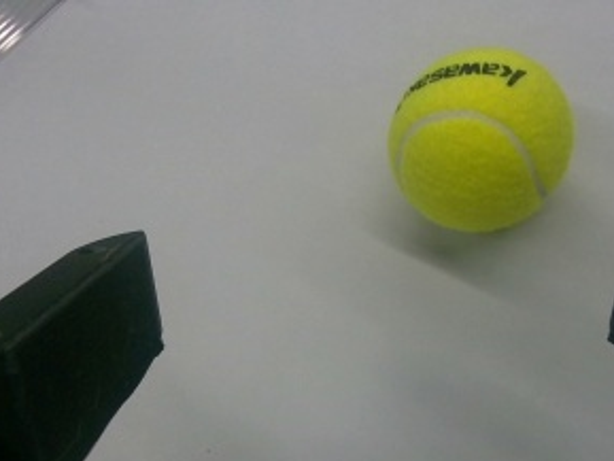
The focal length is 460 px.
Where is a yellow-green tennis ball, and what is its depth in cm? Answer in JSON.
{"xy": [479, 143], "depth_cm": 14.5}
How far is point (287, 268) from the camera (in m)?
0.21
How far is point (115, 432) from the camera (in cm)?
18.8
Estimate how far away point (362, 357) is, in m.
0.18
